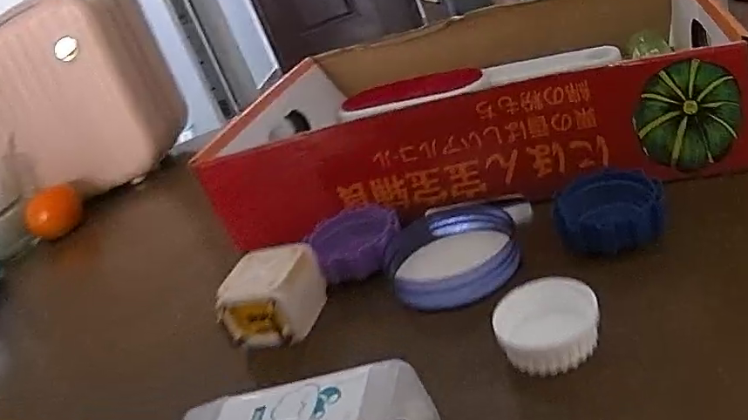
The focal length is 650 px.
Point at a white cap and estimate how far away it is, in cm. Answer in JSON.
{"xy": [546, 324], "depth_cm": 23.5}
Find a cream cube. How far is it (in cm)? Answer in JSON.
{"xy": [269, 297], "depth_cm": 30.5}
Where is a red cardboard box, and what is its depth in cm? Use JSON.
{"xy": [429, 180], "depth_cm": 35.1}
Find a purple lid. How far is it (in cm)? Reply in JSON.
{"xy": [353, 240], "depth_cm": 34.2}
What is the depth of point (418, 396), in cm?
17.4
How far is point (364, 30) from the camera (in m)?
4.658
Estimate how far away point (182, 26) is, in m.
3.646
